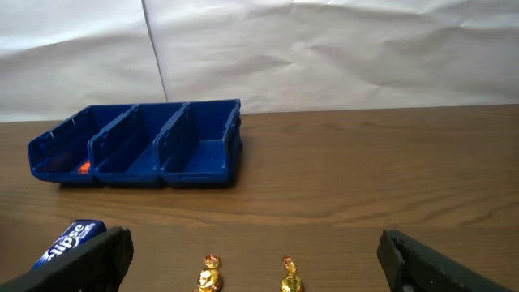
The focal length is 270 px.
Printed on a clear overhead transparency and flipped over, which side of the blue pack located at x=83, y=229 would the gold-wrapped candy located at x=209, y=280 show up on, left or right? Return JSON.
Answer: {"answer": "left"}
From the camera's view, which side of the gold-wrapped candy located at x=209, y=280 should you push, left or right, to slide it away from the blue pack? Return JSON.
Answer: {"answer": "left"}
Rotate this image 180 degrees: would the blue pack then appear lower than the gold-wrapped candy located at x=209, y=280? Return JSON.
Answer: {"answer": "yes"}
